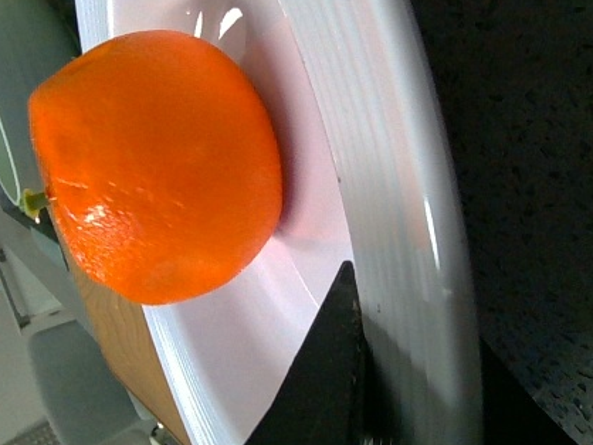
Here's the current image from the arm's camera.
Query: If the camera panned right, would the orange at x=155, y=142's distance from the centre of the view grow?
A. no
B. yes
Result: B
Query: If the image were rotated by two quarter turns, would the orange at x=155, y=142 sit on the left or right?
A. right
B. left
Result: A
